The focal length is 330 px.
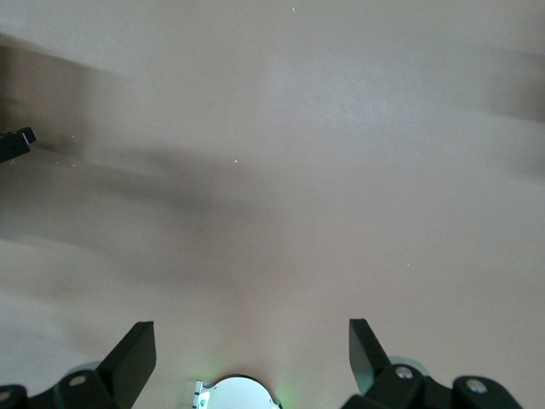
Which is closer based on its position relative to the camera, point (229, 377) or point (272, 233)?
point (272, 233)

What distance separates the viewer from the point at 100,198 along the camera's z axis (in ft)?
2.127

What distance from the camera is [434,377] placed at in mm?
700

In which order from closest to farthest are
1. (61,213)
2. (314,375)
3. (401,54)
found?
(401,54) < (61,213) < (314,375)

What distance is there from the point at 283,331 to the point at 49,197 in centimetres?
55.1

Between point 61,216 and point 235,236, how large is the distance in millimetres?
357

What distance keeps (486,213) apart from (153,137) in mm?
635

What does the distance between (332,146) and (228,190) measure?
8.24 inches

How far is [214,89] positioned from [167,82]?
0.280 feet

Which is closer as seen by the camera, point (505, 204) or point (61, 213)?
point (505, 204)

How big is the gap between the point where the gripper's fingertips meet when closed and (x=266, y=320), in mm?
558

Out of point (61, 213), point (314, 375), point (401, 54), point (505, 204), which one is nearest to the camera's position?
point (401, 54)

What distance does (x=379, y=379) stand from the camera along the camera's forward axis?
10.6 centimetres

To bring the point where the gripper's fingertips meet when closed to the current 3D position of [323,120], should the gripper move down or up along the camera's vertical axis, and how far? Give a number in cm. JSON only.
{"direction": "up", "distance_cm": 21.1}

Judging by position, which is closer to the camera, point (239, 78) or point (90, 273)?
point (239, 78)

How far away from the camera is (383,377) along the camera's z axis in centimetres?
10.4

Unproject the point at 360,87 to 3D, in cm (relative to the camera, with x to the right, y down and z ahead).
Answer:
(14.9, -20.5, 56.9)

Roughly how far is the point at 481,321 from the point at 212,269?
0.556 meters

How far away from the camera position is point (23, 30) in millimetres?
579

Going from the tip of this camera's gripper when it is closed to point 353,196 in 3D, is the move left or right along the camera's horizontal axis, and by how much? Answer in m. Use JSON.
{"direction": "right", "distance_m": 0.159}

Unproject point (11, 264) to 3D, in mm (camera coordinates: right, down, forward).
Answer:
(-562, 125, 697)

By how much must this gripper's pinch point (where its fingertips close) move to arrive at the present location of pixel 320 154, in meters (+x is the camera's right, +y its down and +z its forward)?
(0.095, -0.153, 0.437)

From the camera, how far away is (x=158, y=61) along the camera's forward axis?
1.899 feet

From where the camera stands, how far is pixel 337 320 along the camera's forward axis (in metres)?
0.681

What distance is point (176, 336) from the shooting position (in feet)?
2.348

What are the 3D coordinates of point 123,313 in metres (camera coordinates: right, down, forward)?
(-0.326, 0.232, 0.709)

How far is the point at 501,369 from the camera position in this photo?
0.685 metres
